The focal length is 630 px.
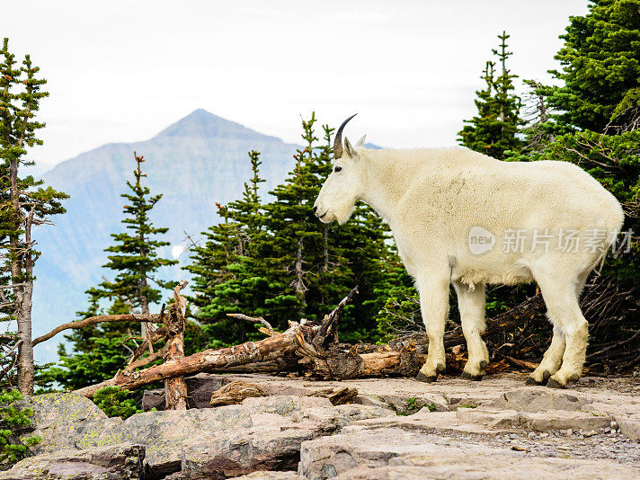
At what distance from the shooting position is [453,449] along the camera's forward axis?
13.9 feet

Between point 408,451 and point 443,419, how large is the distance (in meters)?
1.67

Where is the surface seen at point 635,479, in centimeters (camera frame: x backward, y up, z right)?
(-345, -131, 172)

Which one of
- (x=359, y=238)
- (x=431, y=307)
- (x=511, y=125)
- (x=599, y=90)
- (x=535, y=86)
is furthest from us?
(x=359, y=238)

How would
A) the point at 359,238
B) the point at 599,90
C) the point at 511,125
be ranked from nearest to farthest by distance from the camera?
1. the point at 599,90
2. the point at 511,125
3. the point at 359,238

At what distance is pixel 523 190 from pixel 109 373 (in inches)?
450

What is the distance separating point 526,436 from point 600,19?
29.3 ft

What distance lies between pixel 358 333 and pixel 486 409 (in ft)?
38.9

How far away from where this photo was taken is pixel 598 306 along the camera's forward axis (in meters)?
11.0

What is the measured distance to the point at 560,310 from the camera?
26.1 ft

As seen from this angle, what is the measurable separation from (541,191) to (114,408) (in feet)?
22.0

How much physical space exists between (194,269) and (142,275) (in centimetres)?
176

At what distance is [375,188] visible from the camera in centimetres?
945

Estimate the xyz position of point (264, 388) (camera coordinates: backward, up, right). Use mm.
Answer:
(-8636, -2051, -763)

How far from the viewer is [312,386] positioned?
8687 millimetres

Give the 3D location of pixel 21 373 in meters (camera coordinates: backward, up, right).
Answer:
(-11.36, -2.44, -5.46)

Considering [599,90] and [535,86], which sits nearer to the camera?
[599,90]

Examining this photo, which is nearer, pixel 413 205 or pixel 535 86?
pixel 413 205

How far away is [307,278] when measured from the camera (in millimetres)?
17887

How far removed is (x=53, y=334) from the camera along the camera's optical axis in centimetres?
1051

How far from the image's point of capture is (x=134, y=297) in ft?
69.9

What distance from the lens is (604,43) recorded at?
1064 cm

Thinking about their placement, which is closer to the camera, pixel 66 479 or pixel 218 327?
pixel 66 479
